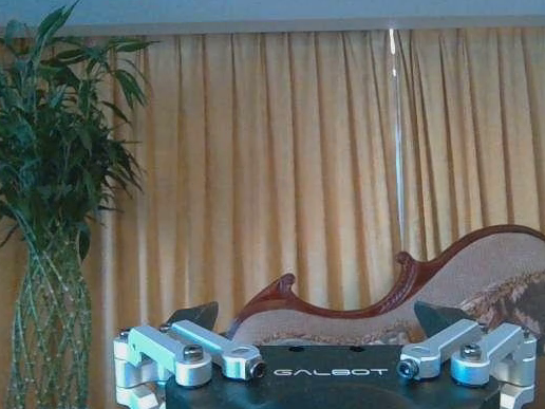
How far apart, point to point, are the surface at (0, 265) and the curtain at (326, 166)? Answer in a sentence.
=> Measured in 3D, the distance from the surface at (0, 265) to the curtain at (326, 166) is 202 centimeters.
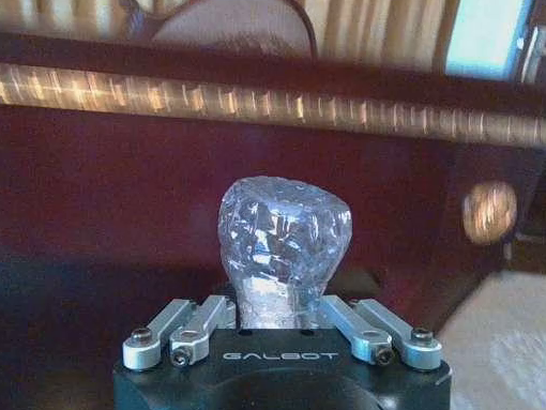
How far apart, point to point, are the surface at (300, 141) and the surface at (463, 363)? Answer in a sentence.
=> Measured in 3D, the distance from the surface at (300, 141) to the surface at (463, 363) is 122 centimeters.
